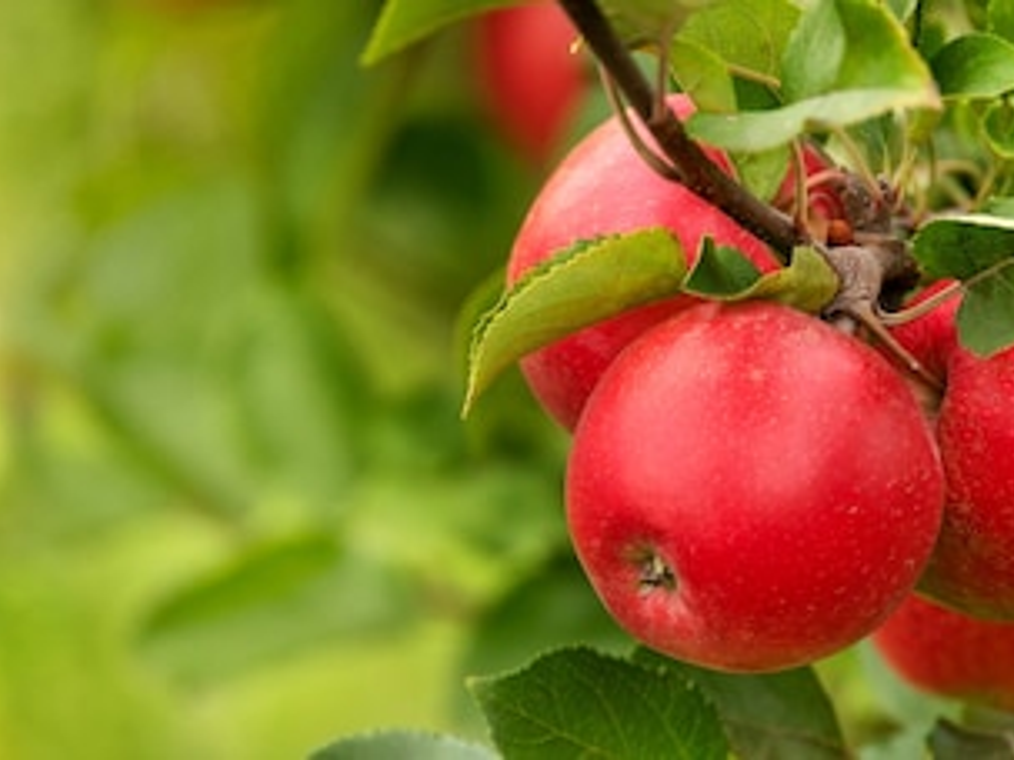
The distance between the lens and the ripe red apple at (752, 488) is 78.5cm.
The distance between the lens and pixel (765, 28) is 82.9cm.
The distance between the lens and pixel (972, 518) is 82.0cm.
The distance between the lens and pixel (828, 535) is 78.5cm.
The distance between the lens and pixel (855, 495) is 78.5cm.
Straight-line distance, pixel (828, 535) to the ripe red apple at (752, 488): 1.7cm.
